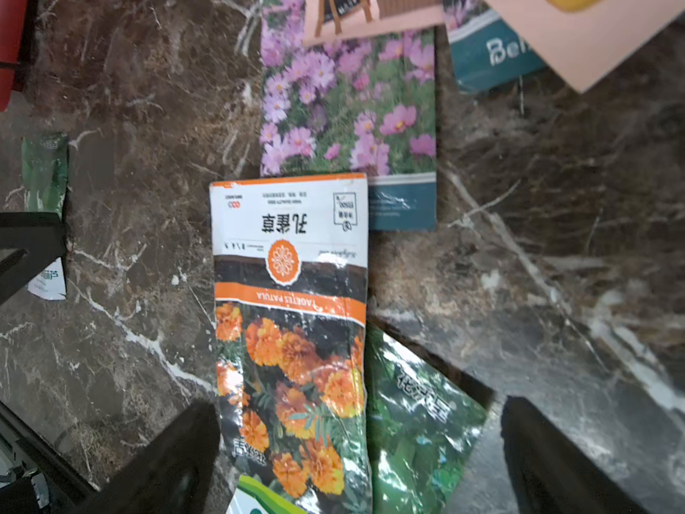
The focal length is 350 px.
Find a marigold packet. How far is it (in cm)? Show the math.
Position in the image: (289, 228)
Endpoints: (288, 178), (295, 504)
Size in the image = √((295 - 288)² + (504 - 178)²) = 326 px
Real size ≈ 17.5 cm
Distance from the camera = focal length × real size / size in the image = 350 × 17.5 / 326 = 18.8 cm
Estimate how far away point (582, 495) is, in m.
0.06
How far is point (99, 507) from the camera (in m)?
0.06
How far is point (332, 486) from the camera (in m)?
0.18
